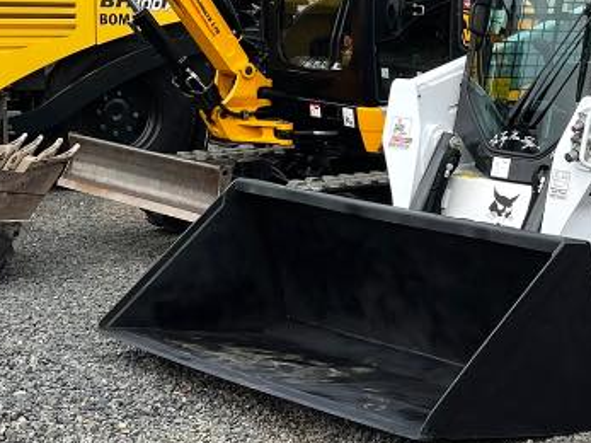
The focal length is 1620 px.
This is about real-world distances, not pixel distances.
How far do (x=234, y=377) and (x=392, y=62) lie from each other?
120 inches

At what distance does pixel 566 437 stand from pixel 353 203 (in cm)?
130

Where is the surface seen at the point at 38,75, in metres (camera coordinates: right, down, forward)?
(-1.62, -0.93, 10.59)

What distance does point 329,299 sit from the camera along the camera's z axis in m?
6.43

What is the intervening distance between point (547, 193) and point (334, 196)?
2.75 ft

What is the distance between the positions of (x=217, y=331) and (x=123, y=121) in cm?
461

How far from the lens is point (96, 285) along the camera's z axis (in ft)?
27.0

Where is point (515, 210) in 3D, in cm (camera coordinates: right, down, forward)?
(83, -4, 607)

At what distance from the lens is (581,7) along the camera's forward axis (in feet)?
20.2

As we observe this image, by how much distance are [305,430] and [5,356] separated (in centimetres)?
166

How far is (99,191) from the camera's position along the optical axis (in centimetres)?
912

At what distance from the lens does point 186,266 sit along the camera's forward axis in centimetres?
655

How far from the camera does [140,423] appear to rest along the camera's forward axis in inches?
227

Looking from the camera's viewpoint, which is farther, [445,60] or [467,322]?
[445,60]

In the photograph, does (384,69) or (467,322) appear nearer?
(467,322)

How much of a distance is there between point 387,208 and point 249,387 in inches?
32.0

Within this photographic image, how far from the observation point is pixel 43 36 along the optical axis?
10.5 meters

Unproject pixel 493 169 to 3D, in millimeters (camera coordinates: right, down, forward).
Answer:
(762, -199, 6235)

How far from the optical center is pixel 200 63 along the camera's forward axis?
924 centimetres

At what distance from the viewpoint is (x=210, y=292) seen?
21.6 feet
